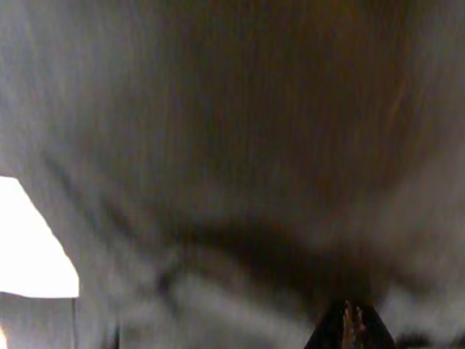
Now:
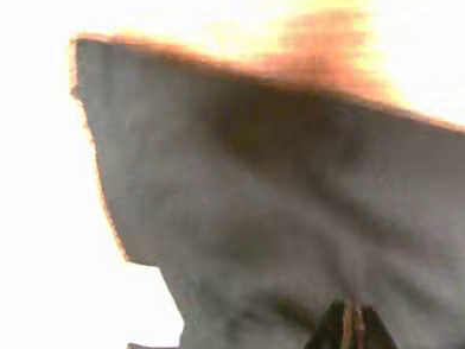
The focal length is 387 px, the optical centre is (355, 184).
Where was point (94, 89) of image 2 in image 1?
out of view
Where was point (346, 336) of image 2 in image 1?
on the gripper
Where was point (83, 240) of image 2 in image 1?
out of view
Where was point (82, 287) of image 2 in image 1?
out of view
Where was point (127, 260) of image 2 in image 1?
out of view
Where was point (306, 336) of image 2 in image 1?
[282, 289]
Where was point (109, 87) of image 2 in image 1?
out of view
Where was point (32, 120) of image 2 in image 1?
out of view
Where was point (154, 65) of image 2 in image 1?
out of view
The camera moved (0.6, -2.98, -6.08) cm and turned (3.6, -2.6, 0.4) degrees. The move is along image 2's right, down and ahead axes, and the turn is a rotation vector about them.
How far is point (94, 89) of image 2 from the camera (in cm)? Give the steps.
Match in image 1: out of view, so can't triangulate
Depth by eye ~ 13.9 cm
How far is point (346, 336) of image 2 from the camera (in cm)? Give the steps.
Match in image 1: it moves with the camera, so can't triangulate
Depth by eye ~ 7.8 cm
